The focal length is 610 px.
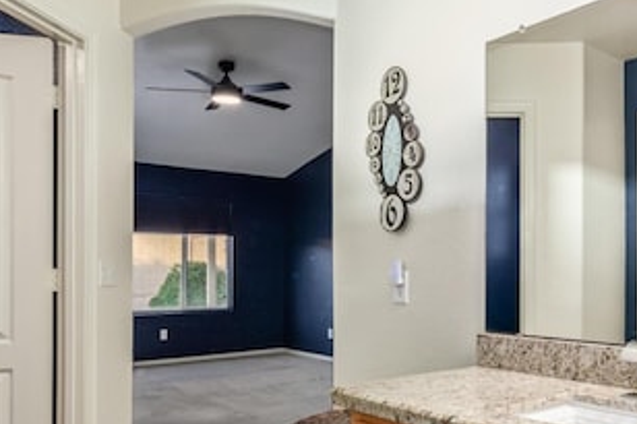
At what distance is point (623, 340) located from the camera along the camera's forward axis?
4.98ft

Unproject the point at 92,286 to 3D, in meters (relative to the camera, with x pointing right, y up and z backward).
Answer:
(-0.94, -0.33, -2.78)

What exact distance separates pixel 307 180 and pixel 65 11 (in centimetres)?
616

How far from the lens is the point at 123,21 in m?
3.09

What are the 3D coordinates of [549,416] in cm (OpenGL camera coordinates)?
(53, -47, -132)

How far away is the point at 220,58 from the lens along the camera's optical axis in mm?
5719

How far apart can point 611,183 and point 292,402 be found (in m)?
4.52

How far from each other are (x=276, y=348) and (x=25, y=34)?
652cm

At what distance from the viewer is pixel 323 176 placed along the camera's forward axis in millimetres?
8531

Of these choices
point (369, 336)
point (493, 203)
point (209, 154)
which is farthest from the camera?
point (209, 154)

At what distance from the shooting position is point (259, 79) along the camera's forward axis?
6.33m

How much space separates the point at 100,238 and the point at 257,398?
11.2 ft

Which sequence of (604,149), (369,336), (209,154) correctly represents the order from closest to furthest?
(604,149), (369,336), (209,154)

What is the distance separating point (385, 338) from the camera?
2394 mm

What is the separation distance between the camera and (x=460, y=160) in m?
2.10

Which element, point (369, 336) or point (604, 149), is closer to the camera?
point (604, 149)

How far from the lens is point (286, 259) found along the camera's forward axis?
9.14 m

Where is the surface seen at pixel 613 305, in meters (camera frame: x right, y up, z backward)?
(0.81, -0.25, -1.56)

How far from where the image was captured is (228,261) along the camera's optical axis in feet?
28.8

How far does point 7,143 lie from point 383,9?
163 centimetres

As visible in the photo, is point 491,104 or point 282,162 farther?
point 282,162

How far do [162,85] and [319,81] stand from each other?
1.53m
